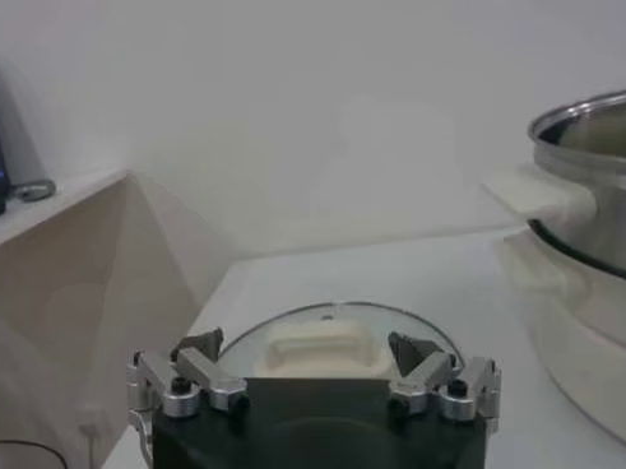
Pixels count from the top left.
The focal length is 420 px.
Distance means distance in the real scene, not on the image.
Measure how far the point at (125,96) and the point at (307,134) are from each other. 325 mm.
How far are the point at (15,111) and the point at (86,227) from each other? 245 mm.
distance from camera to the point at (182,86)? 687 mm.
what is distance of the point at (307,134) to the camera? 687 mm.
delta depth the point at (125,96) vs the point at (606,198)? 447 mm.
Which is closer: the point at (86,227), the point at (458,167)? The point at (458,167).
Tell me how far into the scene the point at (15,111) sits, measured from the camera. 744 mm.
